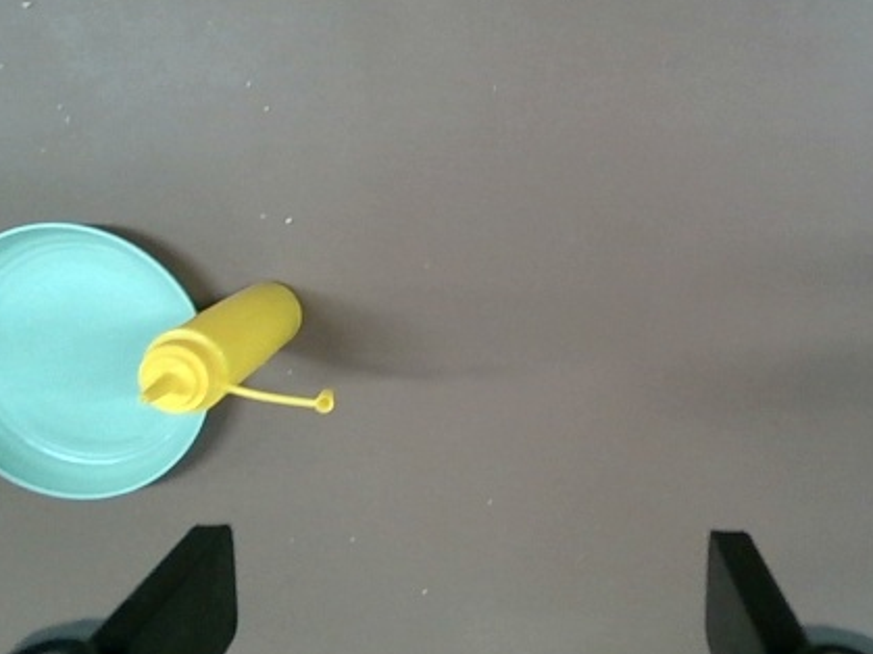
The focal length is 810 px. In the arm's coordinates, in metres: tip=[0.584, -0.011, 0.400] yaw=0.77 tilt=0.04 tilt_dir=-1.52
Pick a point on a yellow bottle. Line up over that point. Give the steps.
Yellow bottle: pixel (196, 365)
Going straight down, the gripper lands at: (526, 257)
Gap right in the image ~ -0.170 m
Gap up in the image ~ -0.033 m
Image right, in the arm's axes = (cos(yaw), sin(yaw)) = (cos(0.77), sin(0.77)) = (0.718, 0.696)
Image up, in the arm's axes = (-sin(yaw), cos(yaw)) = (-0.696, 0.718)
Move = gap right * image right + gap up * image up = -0.170 * (0.718, 0.696) + (-0.033) * (-0.696, 0.718) = (-0.099, -0.142) m
Goal = tip + move = (0.584, -0.011) + (-0.099, -0.142) = (0.485, -0.153) m
Distance to move = sqrt((-0.099)**2 + (-0.142)**2) = 0.173 m
Already lined up (within 0.02 m)? 0.173 >= 0.02, so no
